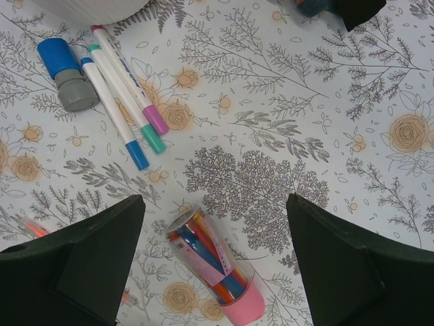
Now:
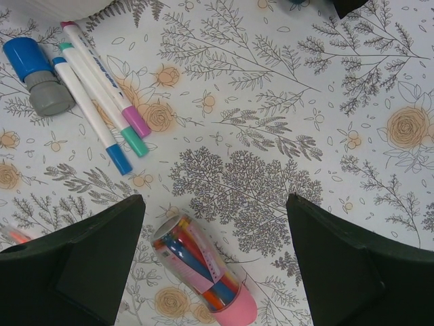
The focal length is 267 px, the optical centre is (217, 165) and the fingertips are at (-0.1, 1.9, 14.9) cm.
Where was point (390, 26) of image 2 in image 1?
[393, 40]
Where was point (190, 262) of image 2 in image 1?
[204, 254]
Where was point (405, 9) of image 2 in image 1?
[406, 26]
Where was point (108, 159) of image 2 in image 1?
[127, 155]
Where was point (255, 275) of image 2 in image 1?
[263, 272]
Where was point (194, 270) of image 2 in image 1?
[207, 262]
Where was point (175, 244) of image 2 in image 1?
[189, 236]
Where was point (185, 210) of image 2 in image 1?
[198, 206]
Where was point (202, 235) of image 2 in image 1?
[214, 229]
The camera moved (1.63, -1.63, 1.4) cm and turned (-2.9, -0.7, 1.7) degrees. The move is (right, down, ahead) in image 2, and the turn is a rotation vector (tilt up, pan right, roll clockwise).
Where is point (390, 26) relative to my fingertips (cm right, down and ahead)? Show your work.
Match in image 1: (393, 40)
Lens distortion: small
Corrected for the turn = (393, 40) rotated by (2.9, 0.7, -1.7) degrees = (398, 17)
Disparity in y = 17 - 26 = -9 px, too small to triangulate
Depth by eye ≈ 23.6 cm
Right of the camera ≈ 15.6 cm
Down from the camera ≈ -12.5 cm
From the fingertips = (right, down, depth) - fingertips = (15.6, -12.5, 23.6) - (-0.1, 1.9, 14.9) = (15.7, -14.4, 8.7) cm
Between the fingers? no
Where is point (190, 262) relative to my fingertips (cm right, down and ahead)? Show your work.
Match in image 1: (204, 254)
Lens distortion: small
Corrected for the turn = (204, 254) rotated by (2.9, 0.7, -1.7) degrees = (210, 239)
Disparity in y = 239 - 262 = -23 px
Pixels from centre = 239 - 165 = 74 px
Depth = (focal length · move down - pixels from centre · move ahead) / disparity = (267 · (-1.63) - 74 · 1.4) / (-23) = (-435.21 - 103.6) / (-23) = -538.81 / (-23) = 23.4 cm
Right of the camera = (x - centre x) · depth / focal length = (190 - 217) · 23.4 / 267 = -2.4 cm
Down from the camera = (y - centre y) · depth / focal length = (262 - 165) · 23.4 / 267 = 8.5 cm
From the fingertips = (right, down, depth) - fingertips = (-2.4, 8.5, 23.4) - (-0.1, 1.9, 14.9) = (-2.3, 6.6, 8.5) cm
Between the fingers? no
